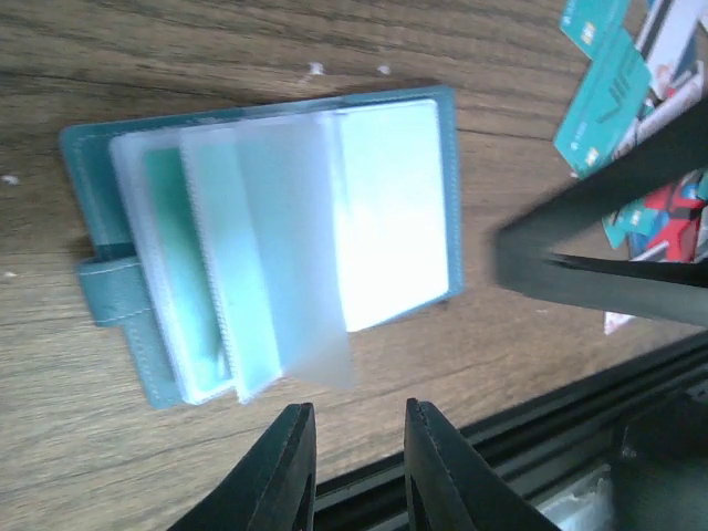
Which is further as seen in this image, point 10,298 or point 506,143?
point 506,143

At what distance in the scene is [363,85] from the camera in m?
0.184

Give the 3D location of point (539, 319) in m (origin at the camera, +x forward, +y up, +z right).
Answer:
(0.292, -0.034, 0.122)

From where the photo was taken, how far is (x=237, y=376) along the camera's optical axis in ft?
0.490

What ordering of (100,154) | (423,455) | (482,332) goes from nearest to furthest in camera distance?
(423,455) → (100,154) → (482,332)

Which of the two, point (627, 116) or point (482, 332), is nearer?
point (482, 332)

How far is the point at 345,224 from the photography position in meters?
0.181

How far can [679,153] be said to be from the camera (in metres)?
0.088

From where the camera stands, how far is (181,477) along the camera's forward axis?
0.594ft

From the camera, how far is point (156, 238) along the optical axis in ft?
0.459

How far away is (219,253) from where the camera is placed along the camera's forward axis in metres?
0.138

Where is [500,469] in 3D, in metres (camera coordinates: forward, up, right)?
(0.291, -0.135, 0.096)

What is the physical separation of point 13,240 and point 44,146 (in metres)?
0.031

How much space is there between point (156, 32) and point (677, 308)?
0.171 m

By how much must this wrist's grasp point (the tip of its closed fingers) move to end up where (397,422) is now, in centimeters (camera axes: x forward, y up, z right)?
(14.7, -5.1, 2.1)

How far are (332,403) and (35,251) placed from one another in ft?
0.456

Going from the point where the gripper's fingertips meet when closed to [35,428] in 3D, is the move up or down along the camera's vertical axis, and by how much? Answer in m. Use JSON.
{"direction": "down", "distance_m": 0.020}

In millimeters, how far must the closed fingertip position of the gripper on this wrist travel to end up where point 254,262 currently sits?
76

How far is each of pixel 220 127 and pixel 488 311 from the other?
0.190 meters

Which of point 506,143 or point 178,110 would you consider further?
point 506,143

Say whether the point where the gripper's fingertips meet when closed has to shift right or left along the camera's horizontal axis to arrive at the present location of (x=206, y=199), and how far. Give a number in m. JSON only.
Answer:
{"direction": "left", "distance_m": 0.047}

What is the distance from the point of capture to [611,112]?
0.917 ft

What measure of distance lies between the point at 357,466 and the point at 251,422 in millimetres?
74

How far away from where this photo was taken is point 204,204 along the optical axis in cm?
13.1

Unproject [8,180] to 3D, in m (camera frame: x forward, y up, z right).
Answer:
(0.129, 0.027, -0.106)

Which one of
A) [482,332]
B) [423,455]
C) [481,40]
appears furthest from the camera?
[482,332]

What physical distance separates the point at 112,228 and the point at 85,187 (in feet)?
0.048
